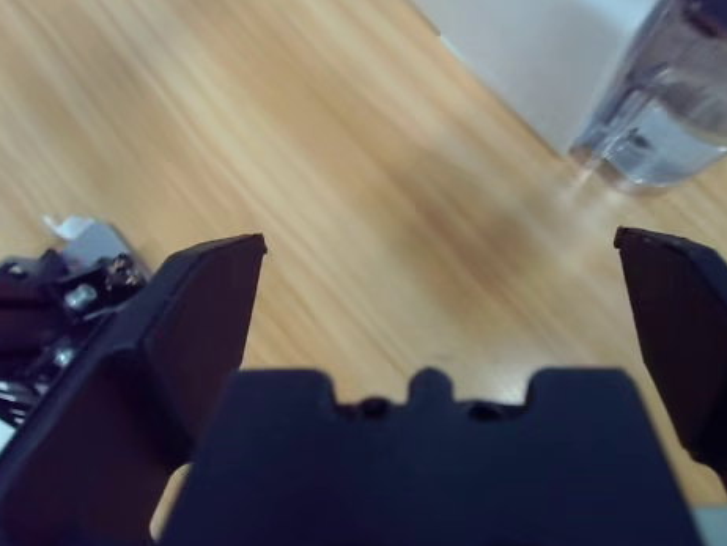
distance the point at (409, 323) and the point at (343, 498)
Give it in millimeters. Approx. 268 millimeters.
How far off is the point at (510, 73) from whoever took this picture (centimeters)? Approx. 27.1 centimeters.
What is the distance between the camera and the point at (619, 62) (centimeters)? Approx. 18.0 centimeters.
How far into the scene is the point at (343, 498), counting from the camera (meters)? Approx. 0.047 meters.
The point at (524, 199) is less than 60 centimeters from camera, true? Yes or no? Yes.
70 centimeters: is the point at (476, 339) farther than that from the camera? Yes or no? No.
